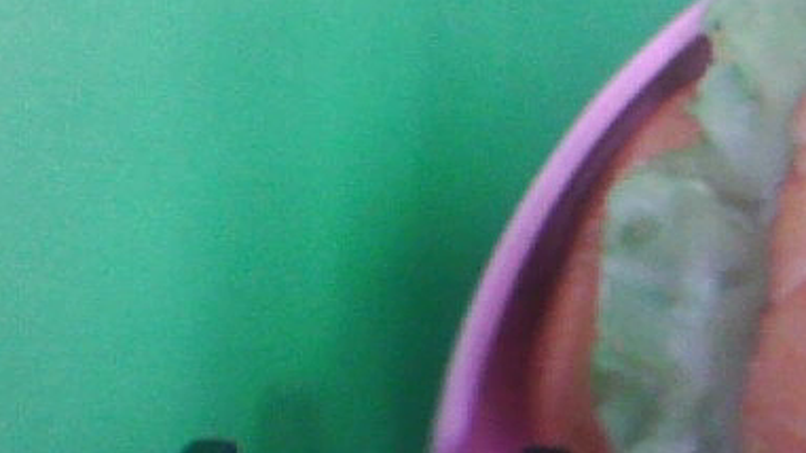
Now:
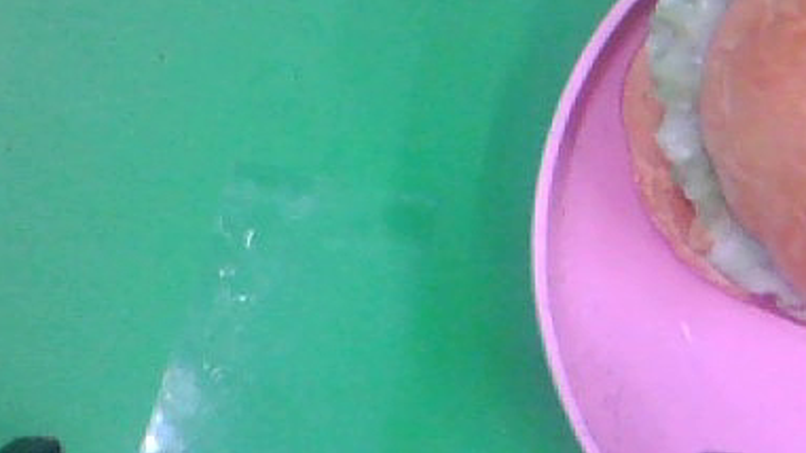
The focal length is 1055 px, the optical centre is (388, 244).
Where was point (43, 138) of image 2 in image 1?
out of view
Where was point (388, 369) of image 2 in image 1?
out of view
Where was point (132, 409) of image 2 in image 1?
out of view
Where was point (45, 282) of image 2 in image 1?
out of view
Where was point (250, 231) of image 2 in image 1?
out of view
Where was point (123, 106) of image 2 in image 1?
out of view
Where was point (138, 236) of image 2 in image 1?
out of view
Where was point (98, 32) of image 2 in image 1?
out of view
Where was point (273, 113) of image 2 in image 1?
out of view
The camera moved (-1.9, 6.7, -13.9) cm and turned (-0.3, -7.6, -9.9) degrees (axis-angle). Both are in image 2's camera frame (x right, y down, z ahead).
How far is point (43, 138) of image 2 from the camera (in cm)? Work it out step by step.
Match in image 1: out of view, so can't triangulate
Depth ≈ 27.3 cm
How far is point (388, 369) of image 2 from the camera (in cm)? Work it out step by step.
Match in image 1: out of view, so can't triangulate
Depth ≈ 27.3 cm
